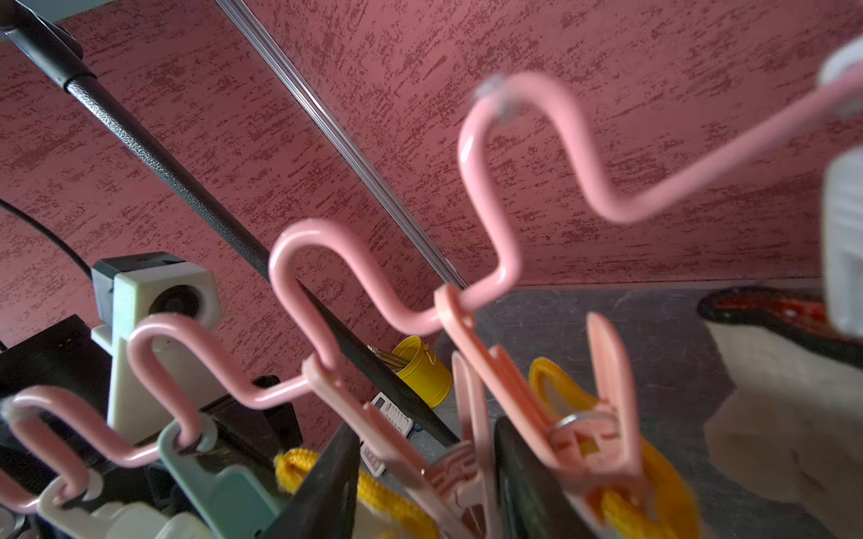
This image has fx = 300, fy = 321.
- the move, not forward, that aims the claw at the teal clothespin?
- 0.077 m to the left and 0.047 m down in the gripper's own frame.
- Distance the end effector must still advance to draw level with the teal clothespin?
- 0.005 m or so.
